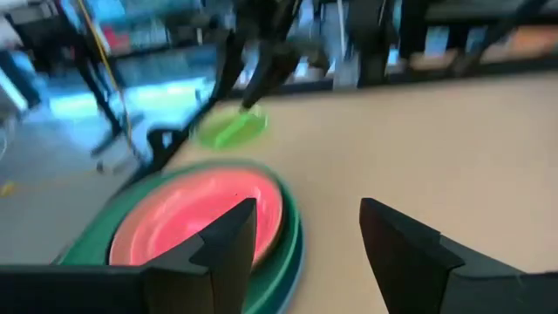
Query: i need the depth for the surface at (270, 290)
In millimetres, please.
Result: 230 millimetres.
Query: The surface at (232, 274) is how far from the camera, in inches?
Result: 2.8 inches.
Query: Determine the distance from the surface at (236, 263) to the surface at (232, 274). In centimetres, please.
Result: 0.4 centimetres.
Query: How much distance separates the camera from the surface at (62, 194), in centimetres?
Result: 201.4 centimetres.
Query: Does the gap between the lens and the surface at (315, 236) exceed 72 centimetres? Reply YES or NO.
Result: NO.
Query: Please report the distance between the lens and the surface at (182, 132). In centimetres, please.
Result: 54.2 centimetres.
